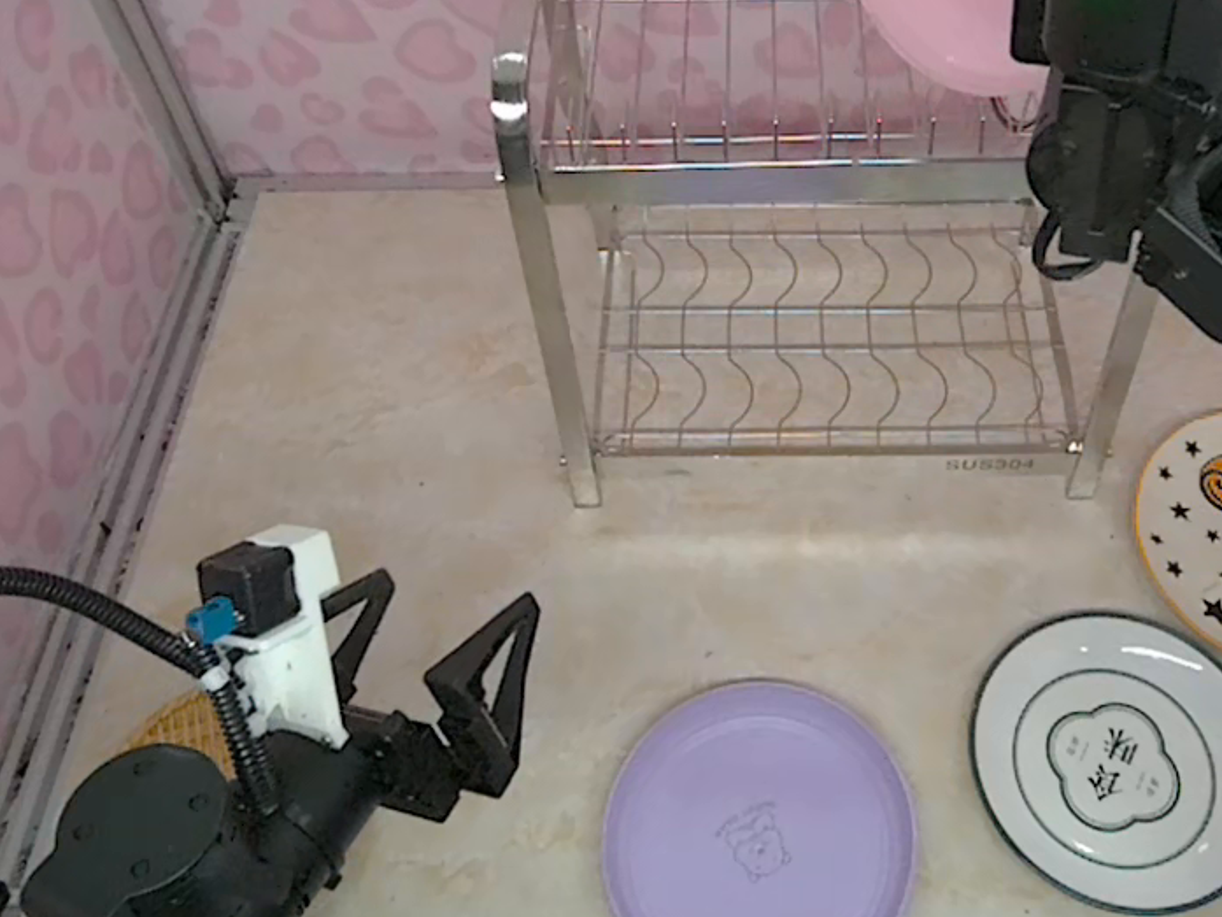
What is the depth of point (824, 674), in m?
0.92
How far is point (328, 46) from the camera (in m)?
1.15
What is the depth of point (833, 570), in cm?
97.4
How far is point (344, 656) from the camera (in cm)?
65.7
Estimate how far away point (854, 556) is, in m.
0.98
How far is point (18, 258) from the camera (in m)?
0.98
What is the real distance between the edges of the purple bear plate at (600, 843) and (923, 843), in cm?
20.6
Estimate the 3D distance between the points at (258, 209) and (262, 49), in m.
0.15
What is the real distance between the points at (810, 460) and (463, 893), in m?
0.39
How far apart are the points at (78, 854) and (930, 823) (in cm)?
54.9
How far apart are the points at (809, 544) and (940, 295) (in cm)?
24.2
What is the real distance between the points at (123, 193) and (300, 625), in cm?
72.7
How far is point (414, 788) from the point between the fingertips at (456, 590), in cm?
10.8
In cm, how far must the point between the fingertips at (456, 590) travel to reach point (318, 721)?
11.1
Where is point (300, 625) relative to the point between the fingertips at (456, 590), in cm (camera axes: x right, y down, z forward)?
-3.9, -1.0, -10.8
